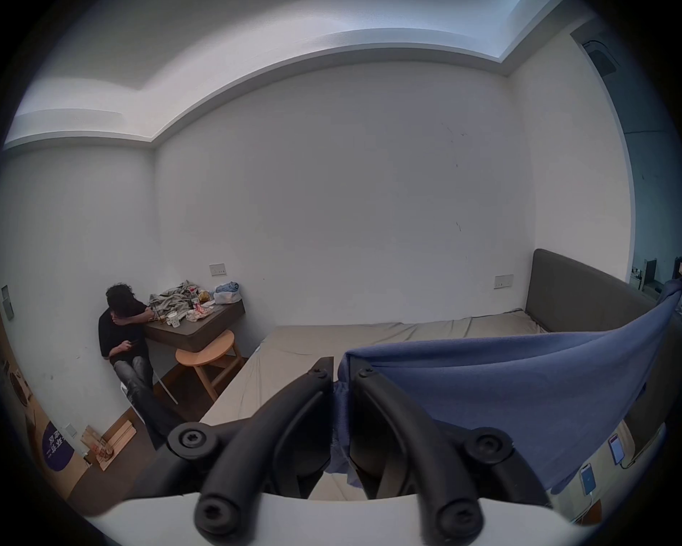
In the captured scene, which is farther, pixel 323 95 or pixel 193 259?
pixel 193 259

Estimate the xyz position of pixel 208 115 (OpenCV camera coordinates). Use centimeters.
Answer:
(-110.6, -131.7, 112.5)

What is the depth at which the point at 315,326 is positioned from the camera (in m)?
1.45

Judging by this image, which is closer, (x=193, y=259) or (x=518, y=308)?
(x=518, y=308)

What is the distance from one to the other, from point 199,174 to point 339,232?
125.7 centimetres

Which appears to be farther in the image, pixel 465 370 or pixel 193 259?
pixel 193 259

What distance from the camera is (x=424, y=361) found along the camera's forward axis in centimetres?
13.7

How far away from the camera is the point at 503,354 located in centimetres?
13.8

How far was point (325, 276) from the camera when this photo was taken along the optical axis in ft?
4.42

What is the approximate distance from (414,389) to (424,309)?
4.216 ft

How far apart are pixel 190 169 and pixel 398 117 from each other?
1.64 metres

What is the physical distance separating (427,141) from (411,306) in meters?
1.07

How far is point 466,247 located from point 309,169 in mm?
1107

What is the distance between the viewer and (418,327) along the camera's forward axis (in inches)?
49.85

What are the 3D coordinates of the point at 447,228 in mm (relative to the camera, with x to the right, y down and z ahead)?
(659, -277, 1135)

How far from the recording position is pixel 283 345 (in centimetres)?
124.4

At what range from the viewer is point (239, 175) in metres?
1.24

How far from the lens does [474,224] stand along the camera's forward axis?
1.09 m

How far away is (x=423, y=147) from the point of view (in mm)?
1021

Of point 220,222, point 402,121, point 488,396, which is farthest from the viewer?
point 220,222

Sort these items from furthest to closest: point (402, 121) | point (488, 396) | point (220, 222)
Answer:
1. point (220, 222)
2. point (402, 121)
3. point (488, 396)

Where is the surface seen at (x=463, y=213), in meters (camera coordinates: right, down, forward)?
(0.758, -0.373, 1.091)

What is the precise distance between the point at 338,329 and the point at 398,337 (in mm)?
411
